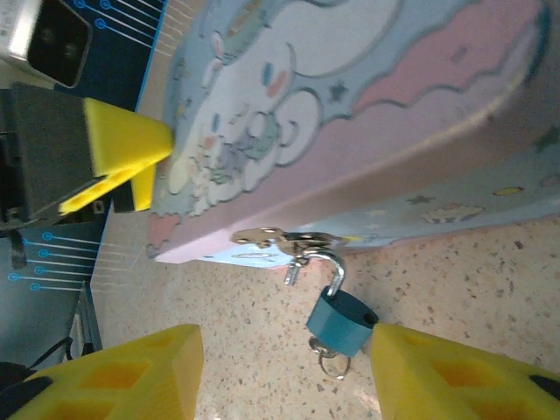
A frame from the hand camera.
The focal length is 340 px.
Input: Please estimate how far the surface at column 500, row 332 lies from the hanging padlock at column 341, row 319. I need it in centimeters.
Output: 5.3 cm
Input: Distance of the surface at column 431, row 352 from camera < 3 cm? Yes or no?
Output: No
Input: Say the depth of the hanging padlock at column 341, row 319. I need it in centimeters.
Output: 13.3 cm
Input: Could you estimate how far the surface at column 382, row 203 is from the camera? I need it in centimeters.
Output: 8.5 cm
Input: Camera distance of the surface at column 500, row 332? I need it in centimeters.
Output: 10.8 cm
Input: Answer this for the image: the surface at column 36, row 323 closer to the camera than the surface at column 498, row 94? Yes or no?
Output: No
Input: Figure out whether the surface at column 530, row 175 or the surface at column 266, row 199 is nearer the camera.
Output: The surface at column 530, row 175
